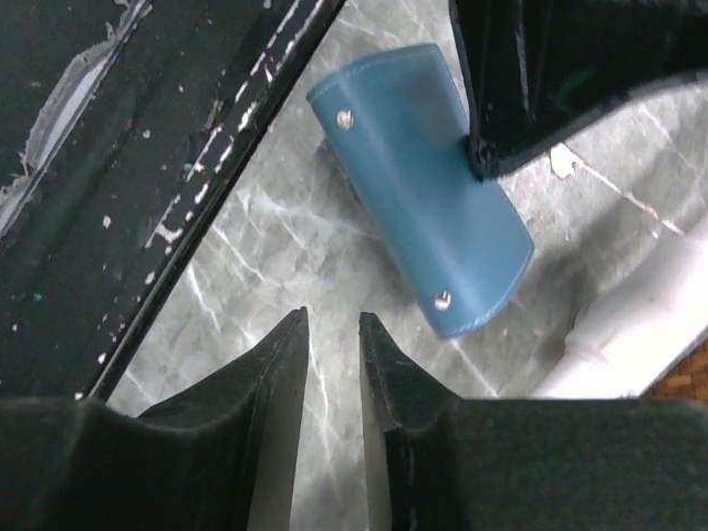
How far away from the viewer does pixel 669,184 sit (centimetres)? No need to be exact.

25

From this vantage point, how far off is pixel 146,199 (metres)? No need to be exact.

0.21

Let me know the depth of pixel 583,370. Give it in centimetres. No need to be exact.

19

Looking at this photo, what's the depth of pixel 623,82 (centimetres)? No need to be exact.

12

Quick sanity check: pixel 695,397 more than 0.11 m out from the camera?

Yep

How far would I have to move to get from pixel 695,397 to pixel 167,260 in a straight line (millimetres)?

254

